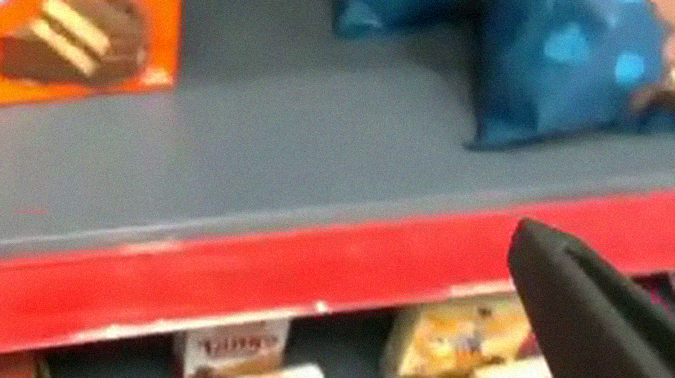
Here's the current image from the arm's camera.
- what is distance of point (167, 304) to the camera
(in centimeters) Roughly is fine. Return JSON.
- {"estimate_cm": 31}
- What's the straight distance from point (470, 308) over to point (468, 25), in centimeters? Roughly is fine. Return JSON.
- {"estimate_cm": 29}
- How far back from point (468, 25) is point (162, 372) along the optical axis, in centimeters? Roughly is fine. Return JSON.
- {"estimate_cm": 21}
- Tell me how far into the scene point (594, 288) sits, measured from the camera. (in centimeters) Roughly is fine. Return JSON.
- {"estimate_cm": 11}
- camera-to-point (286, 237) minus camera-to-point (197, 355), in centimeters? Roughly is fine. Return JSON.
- {"estimate_cm": -33}
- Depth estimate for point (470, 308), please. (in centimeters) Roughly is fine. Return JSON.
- {"estimate_cm": 69}
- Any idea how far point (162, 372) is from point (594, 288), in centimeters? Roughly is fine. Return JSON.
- {"estimate_cm": 67}
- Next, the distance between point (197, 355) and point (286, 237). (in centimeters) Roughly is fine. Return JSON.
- {"estimate_cm": 37}
